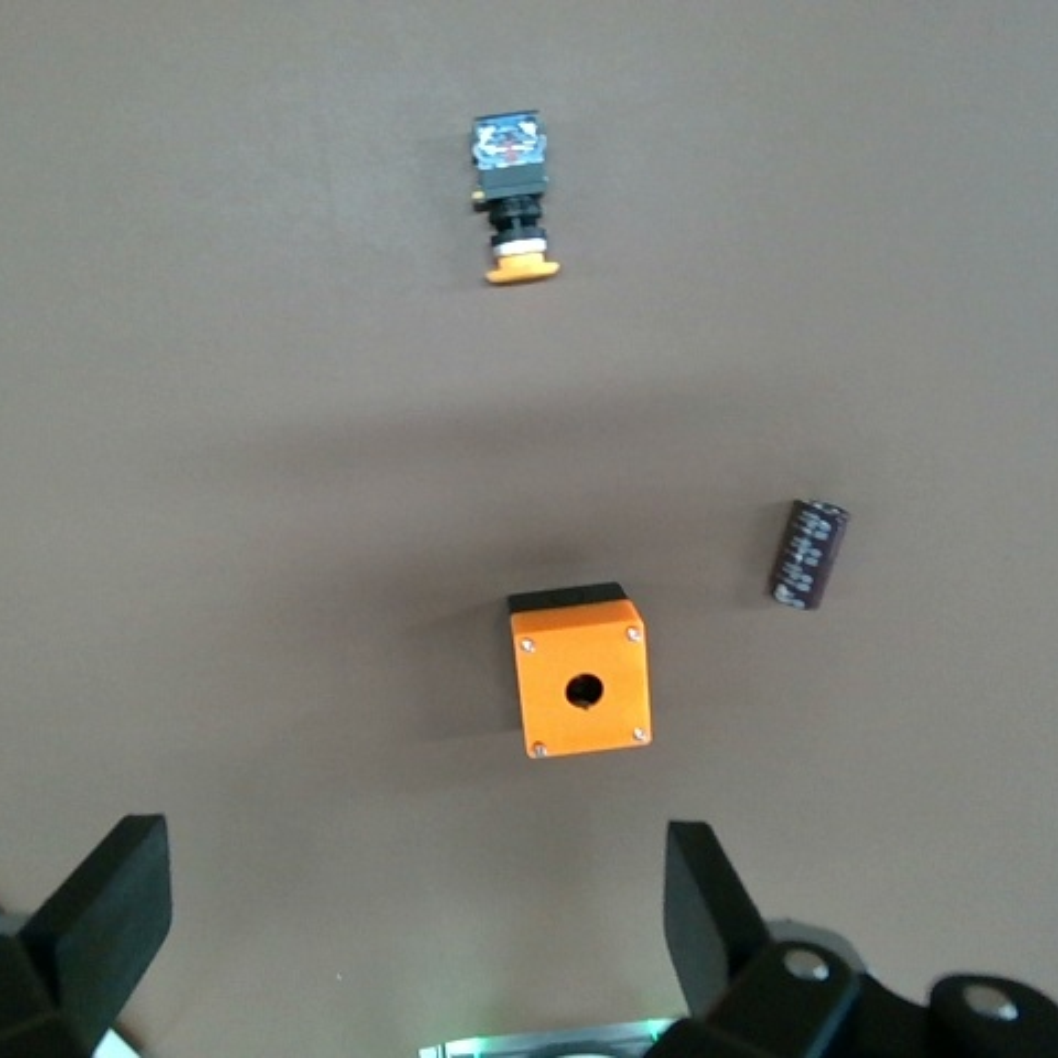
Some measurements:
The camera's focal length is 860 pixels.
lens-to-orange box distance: 47 centimetres.
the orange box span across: 7 centimetres.
